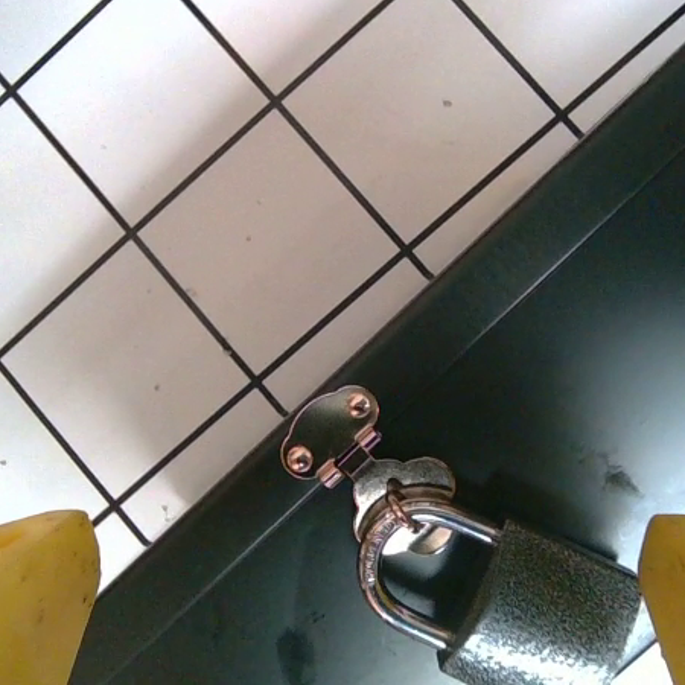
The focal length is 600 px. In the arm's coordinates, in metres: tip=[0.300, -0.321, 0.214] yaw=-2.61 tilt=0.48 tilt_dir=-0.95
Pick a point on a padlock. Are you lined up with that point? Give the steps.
Padlock: at (556, 620)
Going straight down, the gripper lands at: (379, 443)
Gap right in the image ≈ 0.049 m
Gap up in the image ≈ -0.046 m
Image right, in the arm's axes = (cos(yaw), sin(yaw)) = (cos(-2.61), sin(-2.61)) = (-0.862, -0.507)
Image up, in the arm's axes = (-sin(yaw), cos(yaw)) = (0.507, -0.862)
Move = gap right × image right + gap up × image up = 0.049 × (-0.862, -0.507) + (-0.046) × (0.507, -0.862) = (-0.066, 0.015) m
New position = tip + move = (0.300, -0.321) + (-0.066, 0.015) = (0.234, -0.306) m
Distance to move = √((-0.066)² + 0.015²) = 0.068 m
Lined up (within 0.02 m)? 0.068 ≥ 0.02, so no
